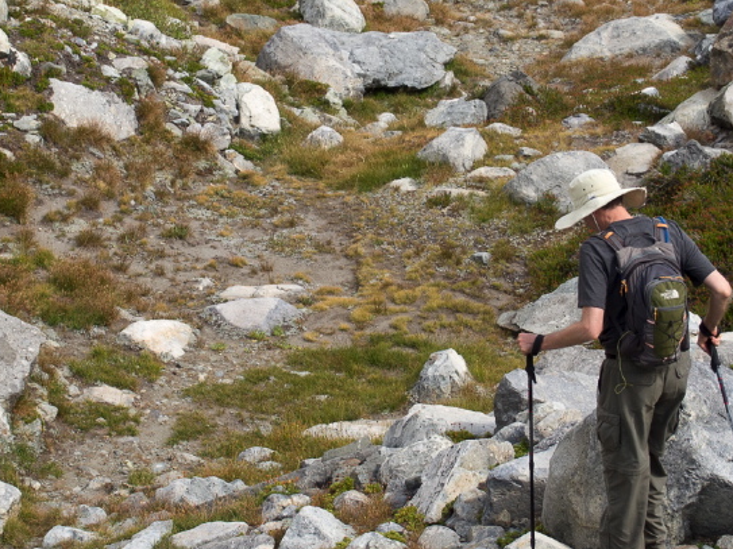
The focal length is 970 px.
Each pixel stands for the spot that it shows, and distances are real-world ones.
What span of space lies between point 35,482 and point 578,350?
723 centimetres

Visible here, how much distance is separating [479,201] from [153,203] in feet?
21.8

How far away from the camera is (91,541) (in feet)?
32.2

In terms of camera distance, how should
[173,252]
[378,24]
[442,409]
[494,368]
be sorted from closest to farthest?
1. [442,409]
2. [494,368]
3. [173,252]
4. [378,24]

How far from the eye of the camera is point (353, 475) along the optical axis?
10.2 metres

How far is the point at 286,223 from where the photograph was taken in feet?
64.7

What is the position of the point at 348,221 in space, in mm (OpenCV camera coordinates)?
(-357, -1094, 20053)

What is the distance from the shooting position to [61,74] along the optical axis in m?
20.7

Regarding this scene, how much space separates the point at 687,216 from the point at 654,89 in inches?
352

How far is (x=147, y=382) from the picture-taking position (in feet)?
44.8

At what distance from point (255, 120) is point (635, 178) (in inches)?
366

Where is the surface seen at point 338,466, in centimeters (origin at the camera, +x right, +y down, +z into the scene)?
(-30, 208, 1054)

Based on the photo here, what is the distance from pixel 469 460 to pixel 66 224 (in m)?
11.0

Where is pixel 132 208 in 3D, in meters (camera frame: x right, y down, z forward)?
(-4.54, -1.29, 19.03)

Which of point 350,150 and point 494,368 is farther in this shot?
point 350,150

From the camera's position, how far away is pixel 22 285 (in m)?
14.9

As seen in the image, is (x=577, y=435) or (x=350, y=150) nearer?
(x=577, y=435)

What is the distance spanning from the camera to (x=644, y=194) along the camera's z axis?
6.61 metres

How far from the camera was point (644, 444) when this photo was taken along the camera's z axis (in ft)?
21.3

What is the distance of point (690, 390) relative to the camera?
7.48 metres

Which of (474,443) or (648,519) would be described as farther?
(474,443)

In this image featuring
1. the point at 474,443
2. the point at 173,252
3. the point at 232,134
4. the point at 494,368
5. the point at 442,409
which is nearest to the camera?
the point at 474,443

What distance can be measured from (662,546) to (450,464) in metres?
2.74
